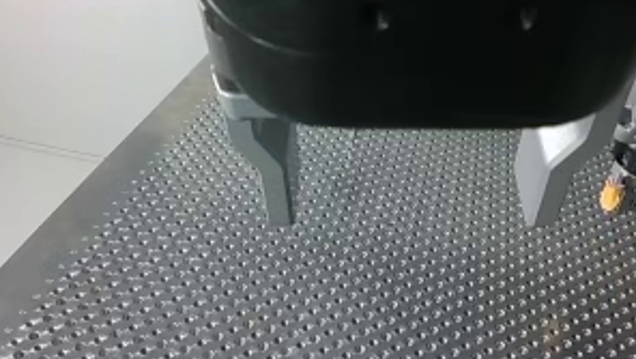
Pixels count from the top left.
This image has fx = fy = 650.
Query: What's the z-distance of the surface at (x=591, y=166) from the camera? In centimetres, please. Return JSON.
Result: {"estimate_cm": 83.0}
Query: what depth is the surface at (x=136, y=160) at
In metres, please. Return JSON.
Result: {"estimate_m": 0.763}
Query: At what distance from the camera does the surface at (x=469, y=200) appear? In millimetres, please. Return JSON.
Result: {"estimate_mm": 748}
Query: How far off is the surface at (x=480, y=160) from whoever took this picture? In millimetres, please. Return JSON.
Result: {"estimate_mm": 822}
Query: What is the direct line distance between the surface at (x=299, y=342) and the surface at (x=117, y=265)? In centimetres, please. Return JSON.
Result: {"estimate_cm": 19.1}
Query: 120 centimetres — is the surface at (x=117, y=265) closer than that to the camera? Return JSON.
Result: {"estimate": true}
